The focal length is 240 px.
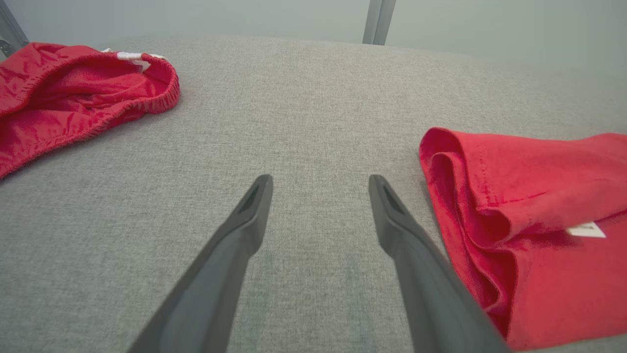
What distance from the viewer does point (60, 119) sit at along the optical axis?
181 millimetres

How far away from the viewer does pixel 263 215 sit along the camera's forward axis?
90 millimetres

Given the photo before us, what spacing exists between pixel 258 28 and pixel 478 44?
2.144 feet

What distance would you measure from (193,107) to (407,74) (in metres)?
0.247

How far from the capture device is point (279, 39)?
1.181 ft

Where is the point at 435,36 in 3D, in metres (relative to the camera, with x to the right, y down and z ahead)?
(0.359, -0.412, 0.675)

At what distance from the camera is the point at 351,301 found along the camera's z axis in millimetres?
130

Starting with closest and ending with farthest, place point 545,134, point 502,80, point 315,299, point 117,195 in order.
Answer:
point 315,299 → point 117,195 → point 545,134 → point 502,80

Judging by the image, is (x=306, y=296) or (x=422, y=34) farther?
(x=422, y=34)

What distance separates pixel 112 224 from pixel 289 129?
0.455 ft

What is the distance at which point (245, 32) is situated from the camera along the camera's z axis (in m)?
0.646

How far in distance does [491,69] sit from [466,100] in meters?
0.137

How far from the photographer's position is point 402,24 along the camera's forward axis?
65.4 cm

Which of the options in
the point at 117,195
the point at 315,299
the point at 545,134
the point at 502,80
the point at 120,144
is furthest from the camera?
the point at 502,80

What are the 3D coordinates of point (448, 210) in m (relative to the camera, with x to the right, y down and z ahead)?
(0.089, 0.022, 0.157)

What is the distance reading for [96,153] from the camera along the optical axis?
17.5cm

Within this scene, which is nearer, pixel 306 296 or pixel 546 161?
pixel 306 296

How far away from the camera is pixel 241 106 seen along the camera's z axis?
223 millimetres

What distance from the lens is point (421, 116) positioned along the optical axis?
0.746 ft

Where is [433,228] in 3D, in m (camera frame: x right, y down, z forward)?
(0.078, 0.034, 0.156)

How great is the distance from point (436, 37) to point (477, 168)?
0.716 m

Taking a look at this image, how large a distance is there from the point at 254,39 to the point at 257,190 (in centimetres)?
34.6

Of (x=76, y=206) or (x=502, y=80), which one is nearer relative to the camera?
(x=76, y=206)
